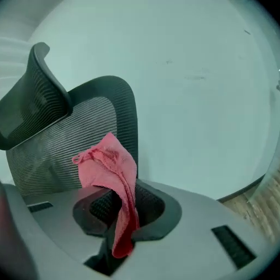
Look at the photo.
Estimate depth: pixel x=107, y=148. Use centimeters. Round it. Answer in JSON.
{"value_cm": 10}

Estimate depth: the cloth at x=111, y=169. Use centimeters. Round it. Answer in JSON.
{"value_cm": 9}

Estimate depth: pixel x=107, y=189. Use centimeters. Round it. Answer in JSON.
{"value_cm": 7}

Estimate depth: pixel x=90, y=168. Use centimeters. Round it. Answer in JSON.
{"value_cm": 10}

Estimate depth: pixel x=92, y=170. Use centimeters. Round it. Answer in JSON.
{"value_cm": 9}

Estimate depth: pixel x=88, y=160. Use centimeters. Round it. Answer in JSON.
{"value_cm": 10}

